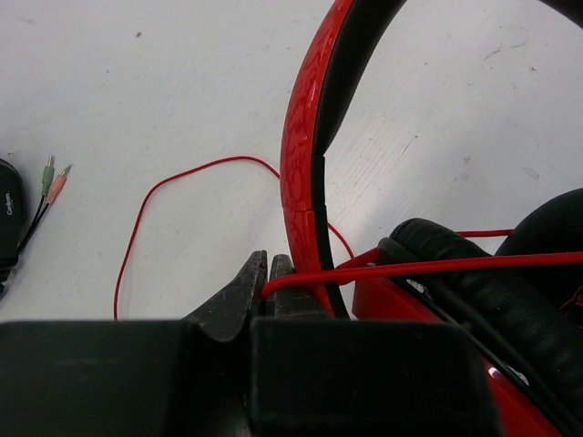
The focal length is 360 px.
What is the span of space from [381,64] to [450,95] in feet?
0.23

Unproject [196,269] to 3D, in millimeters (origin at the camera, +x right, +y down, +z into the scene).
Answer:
(-86, 46, 349)

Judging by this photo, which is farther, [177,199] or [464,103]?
[177,199]

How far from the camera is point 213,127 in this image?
0.37 meters

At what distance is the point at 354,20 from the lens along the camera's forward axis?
0.10 metres

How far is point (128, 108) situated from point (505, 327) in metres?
0.41

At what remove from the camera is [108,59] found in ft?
1.35

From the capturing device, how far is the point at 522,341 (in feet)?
0.29

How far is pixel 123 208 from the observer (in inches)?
14.80

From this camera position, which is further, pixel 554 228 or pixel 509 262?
pixel 554 228

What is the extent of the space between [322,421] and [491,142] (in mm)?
345

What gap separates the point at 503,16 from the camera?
32.7 centimetres

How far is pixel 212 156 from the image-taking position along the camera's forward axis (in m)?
0.36

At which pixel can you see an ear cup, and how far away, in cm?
(496, 305), 9.4 cm

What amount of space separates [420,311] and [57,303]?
392 millimetres

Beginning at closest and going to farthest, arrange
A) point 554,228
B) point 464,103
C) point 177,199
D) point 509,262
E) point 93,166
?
1. point 509,262
2. point 554,228
3. point 464,103
4. point 177,199
5. point 93,166

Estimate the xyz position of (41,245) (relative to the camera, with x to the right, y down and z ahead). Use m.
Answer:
(-0.268, 0.026, 0.389)

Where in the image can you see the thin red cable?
[428,268]

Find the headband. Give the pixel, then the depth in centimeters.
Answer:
(305, 137), 10.3 centimeters

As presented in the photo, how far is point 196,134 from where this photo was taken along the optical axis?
37.2 centimetres
